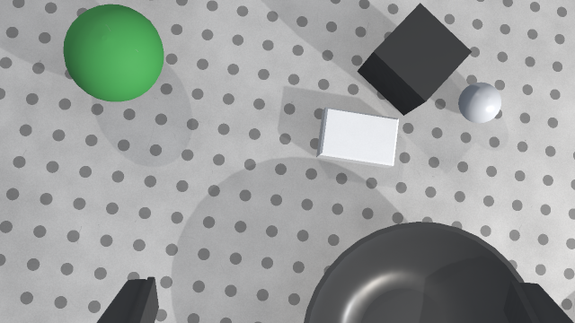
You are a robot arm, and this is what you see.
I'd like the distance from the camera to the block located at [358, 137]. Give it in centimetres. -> Its depth is about 35.8 centimetres.
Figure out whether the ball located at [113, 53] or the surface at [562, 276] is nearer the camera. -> The ball located at [113, 53], I think.
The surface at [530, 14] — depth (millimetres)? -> Close to 398 millimetres.
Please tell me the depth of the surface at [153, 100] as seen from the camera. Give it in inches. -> Roughly 14.3 inches from the viewpoint.
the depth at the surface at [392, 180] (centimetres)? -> I'd estimate 37.4 centimetres.
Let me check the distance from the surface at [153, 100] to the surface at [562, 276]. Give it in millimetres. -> Roughly 294 millimetres.
